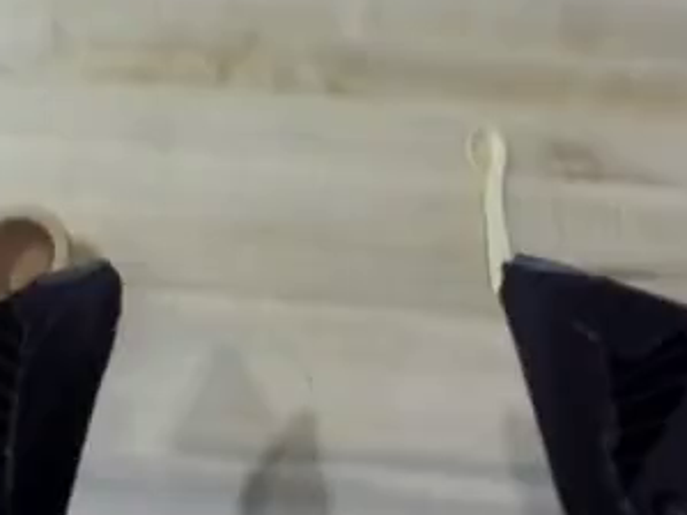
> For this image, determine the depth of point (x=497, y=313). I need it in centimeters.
Somewhere near 48.6 centimeters.
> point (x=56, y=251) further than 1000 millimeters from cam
no
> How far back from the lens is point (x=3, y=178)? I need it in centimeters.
Looks like 49.8 centimeters.
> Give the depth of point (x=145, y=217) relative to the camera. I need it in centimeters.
Point (x=145, y=217) sits about 49.5 centimeters away.
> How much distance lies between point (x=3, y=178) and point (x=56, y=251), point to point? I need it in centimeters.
Around 10.2 centimeters.
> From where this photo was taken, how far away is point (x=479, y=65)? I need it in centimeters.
Close to 54.1 centimeters.
